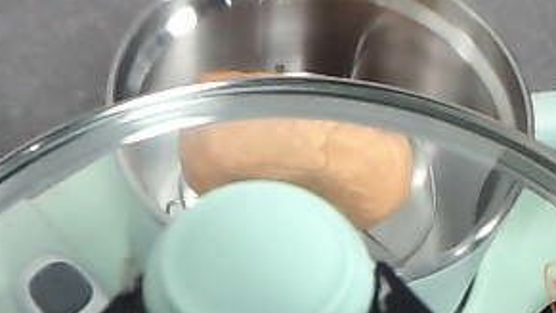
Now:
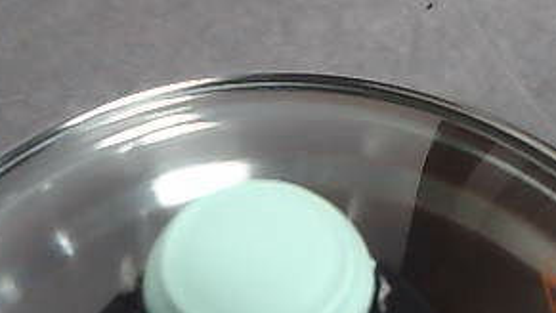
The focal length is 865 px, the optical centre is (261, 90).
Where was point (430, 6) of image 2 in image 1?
out of view
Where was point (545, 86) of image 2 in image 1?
out of view
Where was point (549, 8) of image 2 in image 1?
out of view
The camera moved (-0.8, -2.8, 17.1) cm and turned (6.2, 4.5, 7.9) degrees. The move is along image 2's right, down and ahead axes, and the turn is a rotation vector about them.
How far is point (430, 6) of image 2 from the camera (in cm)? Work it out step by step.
In image 1: out of view, so can't triangulate
Estimated depth ≈ 46.1 cm
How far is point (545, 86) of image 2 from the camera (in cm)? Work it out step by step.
In image 1: out of view, so can't triangulate
Estimated depth ≈ 41.5 cm
